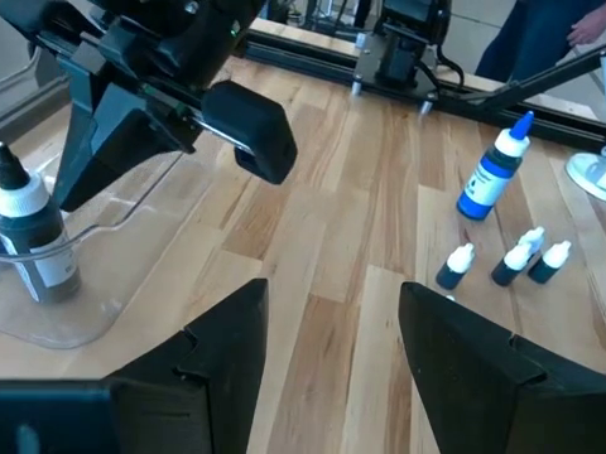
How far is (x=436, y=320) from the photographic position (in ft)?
0.28

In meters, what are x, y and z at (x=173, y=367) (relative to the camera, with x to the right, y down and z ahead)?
(-0.019, 0.021, 0.061)

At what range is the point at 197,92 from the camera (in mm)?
225

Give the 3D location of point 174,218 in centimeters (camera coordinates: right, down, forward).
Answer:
(-11.5, -0.7, 36.8)

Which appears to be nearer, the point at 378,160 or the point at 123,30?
the point at 123,30

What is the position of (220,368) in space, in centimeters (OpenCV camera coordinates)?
(-1.2, 2.1, 6.1)

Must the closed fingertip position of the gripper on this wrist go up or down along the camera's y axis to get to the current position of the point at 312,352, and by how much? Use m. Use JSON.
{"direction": "down", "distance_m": 0.071}

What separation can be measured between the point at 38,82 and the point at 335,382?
1.473 ft

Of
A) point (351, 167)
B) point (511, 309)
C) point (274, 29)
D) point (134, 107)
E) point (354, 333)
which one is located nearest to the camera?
point (134, 107)

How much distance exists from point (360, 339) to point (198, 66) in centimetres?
21.9

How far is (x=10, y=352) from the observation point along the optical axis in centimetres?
25.8

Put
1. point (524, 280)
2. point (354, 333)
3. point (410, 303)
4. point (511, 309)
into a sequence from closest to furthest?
point (410, 303) < point (354, 333) < point (511, 309) < point (524, 280)

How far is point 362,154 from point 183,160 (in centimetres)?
21.0

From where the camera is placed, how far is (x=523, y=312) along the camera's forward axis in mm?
360

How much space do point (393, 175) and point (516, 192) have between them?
6.27 inches

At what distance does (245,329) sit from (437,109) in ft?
2.02

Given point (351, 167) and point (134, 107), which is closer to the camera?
point (134, 107)

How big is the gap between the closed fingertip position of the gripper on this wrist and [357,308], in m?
0.23

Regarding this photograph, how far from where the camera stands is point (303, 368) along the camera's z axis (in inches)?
11.24

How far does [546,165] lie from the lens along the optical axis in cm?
55.7

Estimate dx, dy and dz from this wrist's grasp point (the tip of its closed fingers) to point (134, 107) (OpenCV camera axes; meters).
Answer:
(-0.097, -0.081, 0.100)

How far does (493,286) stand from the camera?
1.231 feet

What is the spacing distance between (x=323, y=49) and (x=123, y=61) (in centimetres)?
51.3

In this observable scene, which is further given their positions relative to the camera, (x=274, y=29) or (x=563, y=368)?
(x=274, y=29)

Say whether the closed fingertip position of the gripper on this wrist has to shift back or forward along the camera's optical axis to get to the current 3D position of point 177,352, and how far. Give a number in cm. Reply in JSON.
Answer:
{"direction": "back", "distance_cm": 4.4}

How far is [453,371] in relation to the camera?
0.255ft

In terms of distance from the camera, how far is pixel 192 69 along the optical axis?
22.2 cm
